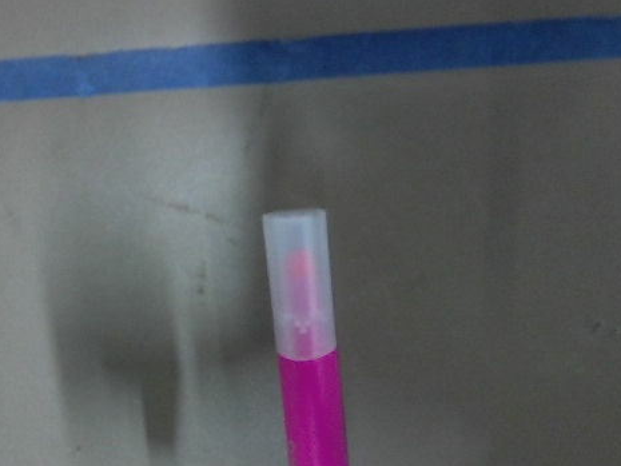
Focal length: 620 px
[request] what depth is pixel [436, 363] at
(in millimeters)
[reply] 167 mm
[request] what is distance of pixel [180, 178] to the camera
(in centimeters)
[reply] 15.7 cm
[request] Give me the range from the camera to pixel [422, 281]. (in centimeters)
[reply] 16.3 cm
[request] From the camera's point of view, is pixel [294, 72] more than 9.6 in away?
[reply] no
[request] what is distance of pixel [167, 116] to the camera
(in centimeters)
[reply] 15.4 cm
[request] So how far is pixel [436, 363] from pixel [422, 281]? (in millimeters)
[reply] 23 mm
